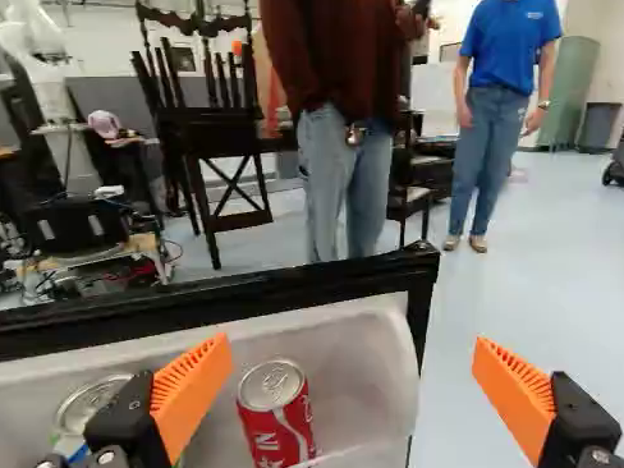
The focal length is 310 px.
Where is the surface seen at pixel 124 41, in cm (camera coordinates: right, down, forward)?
(-344.0, -355.3, 668.9)

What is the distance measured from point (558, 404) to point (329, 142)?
1011mm

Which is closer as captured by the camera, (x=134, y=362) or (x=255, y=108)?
(x=134, y=362)

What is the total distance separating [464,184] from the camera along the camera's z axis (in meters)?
1.961

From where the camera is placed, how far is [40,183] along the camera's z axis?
220.7cm

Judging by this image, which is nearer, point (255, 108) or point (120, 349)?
point (120, 349)

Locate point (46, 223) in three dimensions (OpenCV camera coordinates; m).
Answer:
(-1.017, -0.031, 1.339)

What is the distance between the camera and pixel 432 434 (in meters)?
0.843

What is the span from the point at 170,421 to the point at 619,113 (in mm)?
7920

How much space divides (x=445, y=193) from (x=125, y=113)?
10.285 feet

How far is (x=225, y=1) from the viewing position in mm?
6888

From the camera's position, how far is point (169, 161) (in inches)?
90.97

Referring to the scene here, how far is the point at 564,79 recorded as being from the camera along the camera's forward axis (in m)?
5.123

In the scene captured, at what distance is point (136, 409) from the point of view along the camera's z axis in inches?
4.54

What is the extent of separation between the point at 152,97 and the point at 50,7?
6157mm

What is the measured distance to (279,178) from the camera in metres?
3.715

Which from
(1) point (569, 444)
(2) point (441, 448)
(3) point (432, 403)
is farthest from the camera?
(3) point (432, 403)

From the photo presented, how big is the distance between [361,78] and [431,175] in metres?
2.071

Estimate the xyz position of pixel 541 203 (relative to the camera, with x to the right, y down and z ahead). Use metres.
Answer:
(2.374, -0.323, 2.880)

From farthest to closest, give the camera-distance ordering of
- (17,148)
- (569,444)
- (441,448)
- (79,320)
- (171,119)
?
(17,148)
(171,119)
(441,448)
(79,320)
(569,444)

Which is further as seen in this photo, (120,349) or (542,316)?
(542,316)

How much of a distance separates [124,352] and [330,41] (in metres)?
0.998

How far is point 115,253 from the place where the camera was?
4.604 feet
